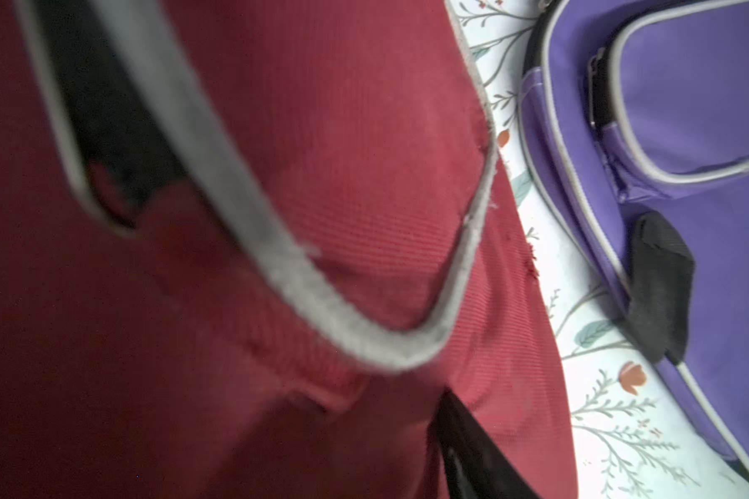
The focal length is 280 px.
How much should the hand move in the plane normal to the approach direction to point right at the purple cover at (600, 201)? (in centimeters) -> right: 11.9 and up: 4.6
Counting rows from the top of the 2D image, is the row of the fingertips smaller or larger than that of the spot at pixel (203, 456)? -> smaller
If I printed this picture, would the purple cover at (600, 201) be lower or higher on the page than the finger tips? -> higher
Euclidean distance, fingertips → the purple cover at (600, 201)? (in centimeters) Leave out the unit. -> 14.6
